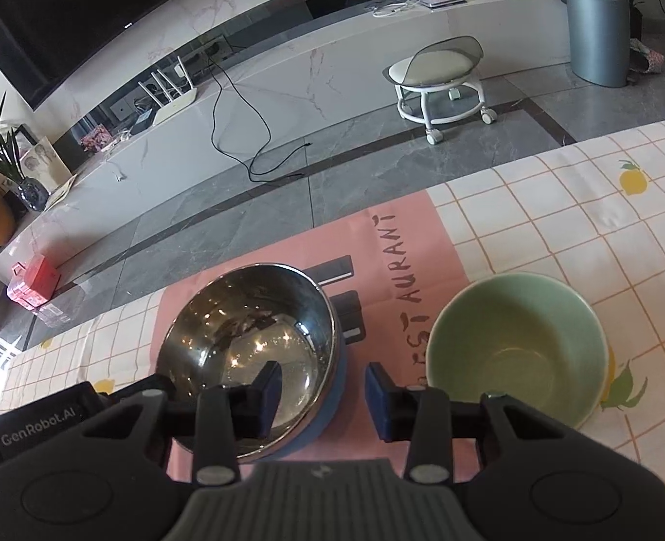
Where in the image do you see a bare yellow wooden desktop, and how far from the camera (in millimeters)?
Not in the image.
